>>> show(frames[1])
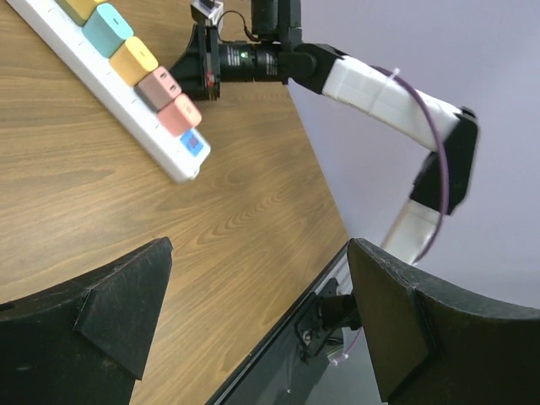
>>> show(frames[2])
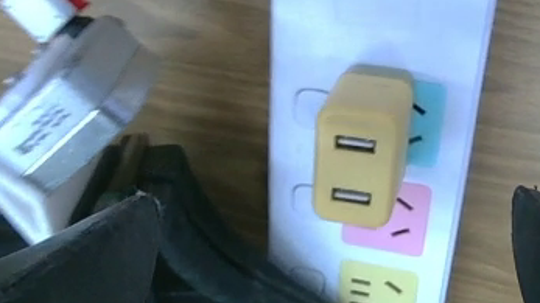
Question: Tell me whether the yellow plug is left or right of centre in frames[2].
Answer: Right.

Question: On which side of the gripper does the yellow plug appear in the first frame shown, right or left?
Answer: Left.

